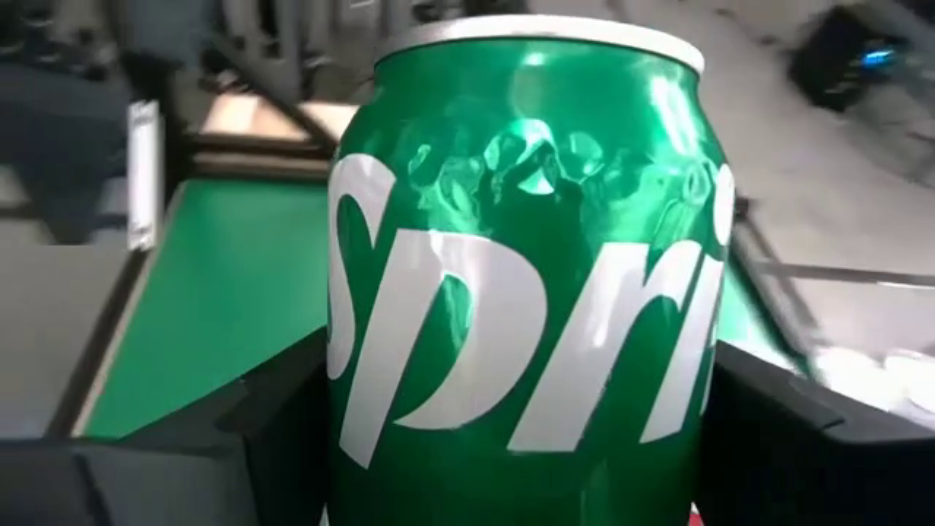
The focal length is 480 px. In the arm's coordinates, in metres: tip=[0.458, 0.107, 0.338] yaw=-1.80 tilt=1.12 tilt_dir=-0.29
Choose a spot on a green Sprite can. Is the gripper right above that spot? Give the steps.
Green Sprite can: at (528, 263)
Going straight down, the gripper lands at: (510, 341)
Gap right in the image ≈ -0.010 m, ignoring height (the point only appears right of the landing spot because of the viewpoint)
Gap up in the image ≈ -0.024 m, ignoring height (the point only appears above the landing spot because of the viewpoint)
Image right, in the arm's axes = (cos(yaw), sin(yaw)) = (cos(-1.80), sin(-1.80)) = (-0.227, -0.974)
Image up, in the arm's axes = (-sin(yaw), cos(yaw)) = (0.974, -0.227)
Move = gap right × image right + gap up × image up = -0.010 × (-0.227, -0.974) + (-0.024) × (0.974, -0.227) = (-0.021, 0.015) m
New position = tip + move = (0.458, 0.107) + (-0.021, 0.015) = (0.437, 0.122) m
Distance to move = √((-0.021)² + 0.015²) = 0.026 m
Lined up (within 0.02 m)? 0.026 ≥ 0.02, so no
